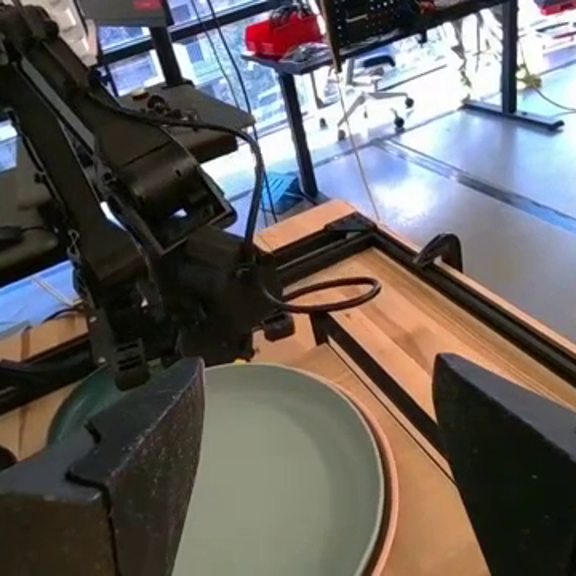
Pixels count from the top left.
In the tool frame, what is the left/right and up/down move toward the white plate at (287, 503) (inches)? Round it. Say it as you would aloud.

zero inches to the left / six inches down

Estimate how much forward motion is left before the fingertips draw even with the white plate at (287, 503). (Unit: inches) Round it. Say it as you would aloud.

six inches

